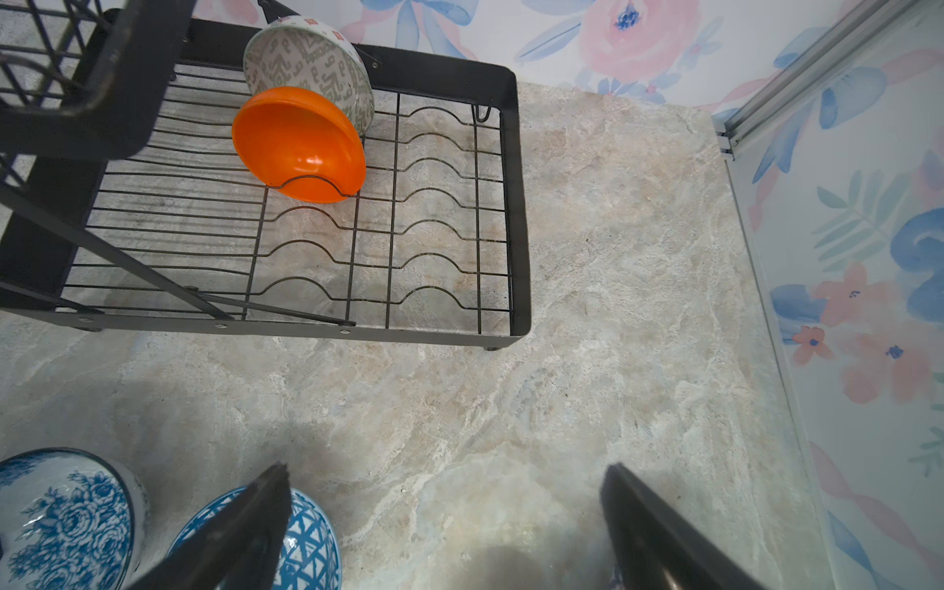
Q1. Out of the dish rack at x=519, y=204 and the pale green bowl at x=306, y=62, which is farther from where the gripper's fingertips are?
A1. The pale green bowl

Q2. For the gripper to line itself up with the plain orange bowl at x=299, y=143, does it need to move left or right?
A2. Left

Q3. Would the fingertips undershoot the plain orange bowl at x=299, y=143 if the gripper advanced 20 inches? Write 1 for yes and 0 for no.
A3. 0

